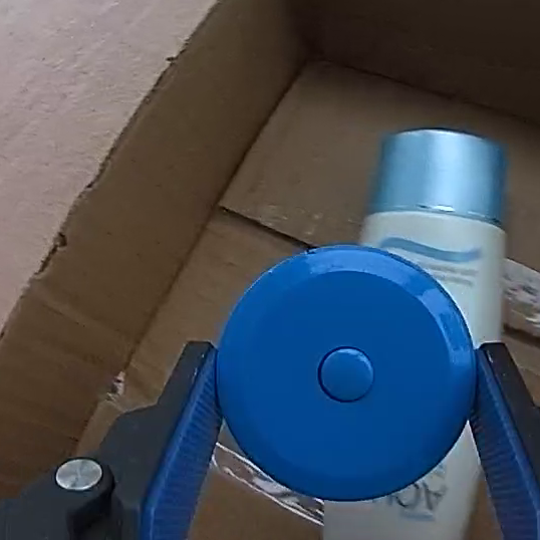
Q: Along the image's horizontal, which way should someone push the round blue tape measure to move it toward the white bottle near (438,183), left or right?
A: right
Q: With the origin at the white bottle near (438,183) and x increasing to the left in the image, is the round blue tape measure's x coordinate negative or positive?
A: positive
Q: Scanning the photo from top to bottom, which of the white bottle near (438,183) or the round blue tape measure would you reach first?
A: the white bottle
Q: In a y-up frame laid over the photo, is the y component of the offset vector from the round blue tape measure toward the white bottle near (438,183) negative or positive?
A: positive
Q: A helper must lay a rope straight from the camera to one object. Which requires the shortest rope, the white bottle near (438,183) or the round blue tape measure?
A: the round blue tape measure
